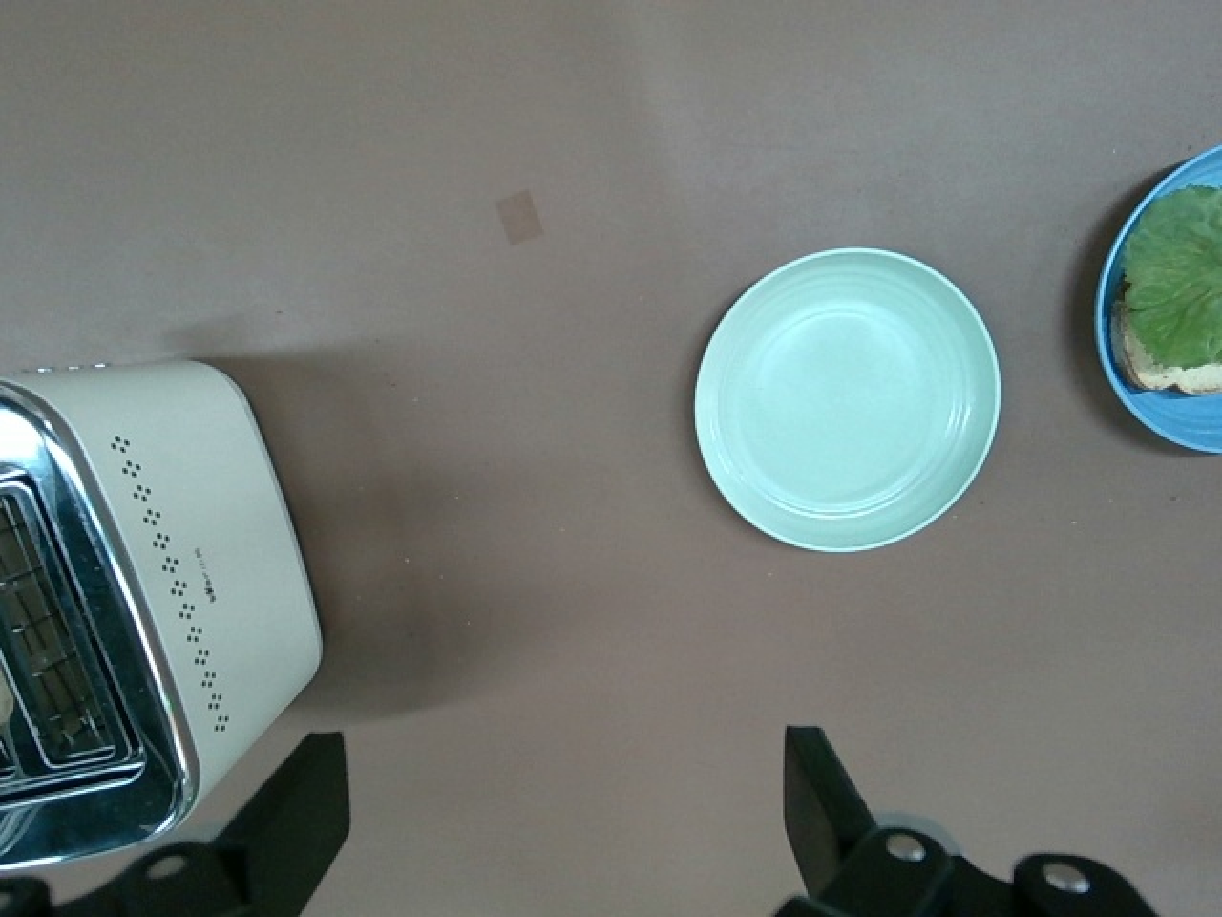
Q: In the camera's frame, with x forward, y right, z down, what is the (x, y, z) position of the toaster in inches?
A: (14.5, -9.0, 3.1)
